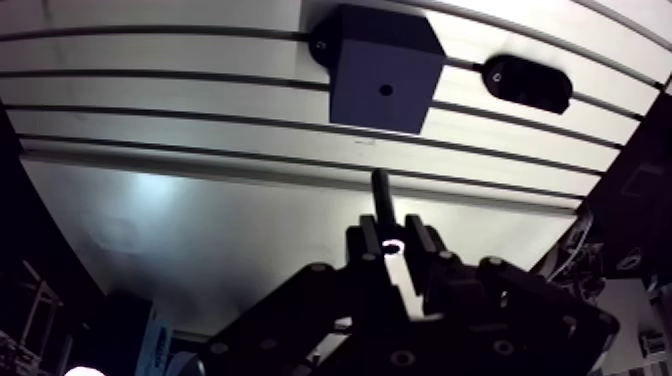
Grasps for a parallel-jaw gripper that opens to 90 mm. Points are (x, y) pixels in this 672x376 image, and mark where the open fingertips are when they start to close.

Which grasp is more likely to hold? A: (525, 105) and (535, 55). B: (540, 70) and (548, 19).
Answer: A

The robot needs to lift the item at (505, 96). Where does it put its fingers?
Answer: [[523, 109], [554, 55]]

